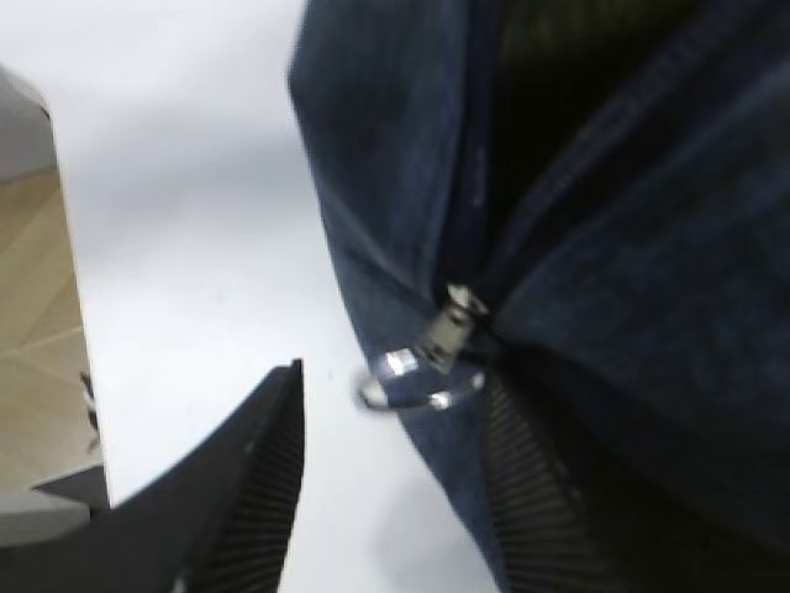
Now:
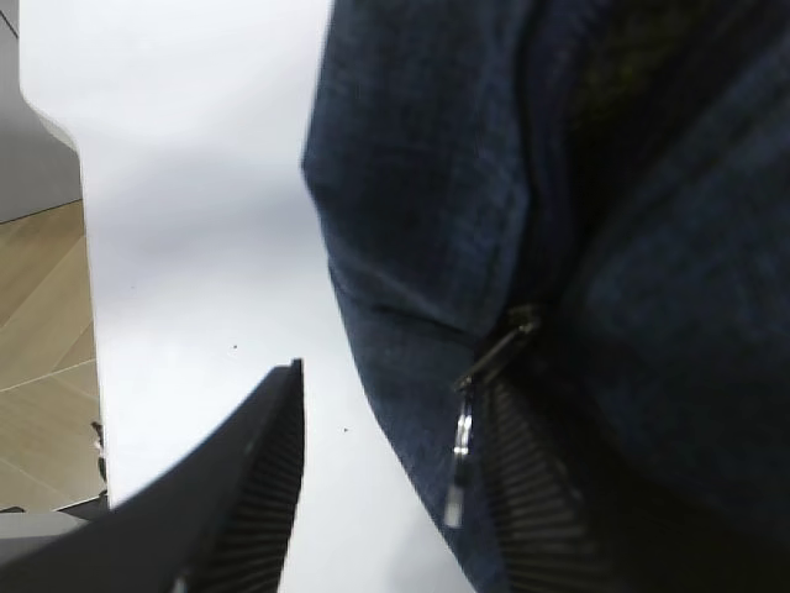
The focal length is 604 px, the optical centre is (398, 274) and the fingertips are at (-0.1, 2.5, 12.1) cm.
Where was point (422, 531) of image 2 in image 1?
[416, 480]
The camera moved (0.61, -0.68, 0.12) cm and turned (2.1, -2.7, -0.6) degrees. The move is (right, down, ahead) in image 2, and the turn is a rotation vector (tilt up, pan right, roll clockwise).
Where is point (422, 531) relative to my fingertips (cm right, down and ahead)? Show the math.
Same point in image 1: (416, 480)
Lens distortion: small
With the camera's turn undone = (416, 480) rotated by (-2.1, 2.7, 0.6) degrees = (443, 506)
Parallax in y = 506 - 531 = -25 px
Pixels from centre = 506 - 274 = 232 px
Depth = (focal length * move down - pixels from centre * move ahead) / parallax = (604 * (-0.68) - 232 * 0.12) / (-25) = (-410.72 - 27.84) / (-25) = -438.56 / (-25) = 17.5 cm
Right of the camera = (x - centre x) * depth / focal length = (422 - 398) * 17.5 / 604 = 0.7 cm
Down from the camera = (y - centre y) * depth / focal length = (531 - 274) * 17.5 / 604 = 7.4 cm
Offset = (right, down, depth) - fingertips = (0.7, 7.4, 17.5) - (-0.1, 2.5, 12.1) = (0.8, 4.9, 5.4) cm
Between the fingers? no
